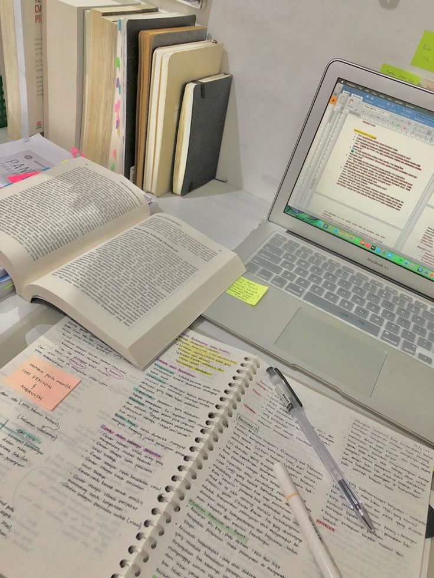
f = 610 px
1. From end to end, how long is the upright notebook located at x=145, y=80? (Unit: millimeters)
Approx. 181 mm.
2. Can you estimate how long the notebook cover located at x=133, y=74 is? (Unit: millimeters)
Approx. 180 mm.
3. Actual length of the gray fabric notebook located at x=200, y=132, please. (Unit: millimeters)
Approx. 150 mm.
4. dist the upright notebook located at x=145, y=80 to the notebook cover located at x=133, y=74? (Unit: millimeters)
Approx. 17 mm.
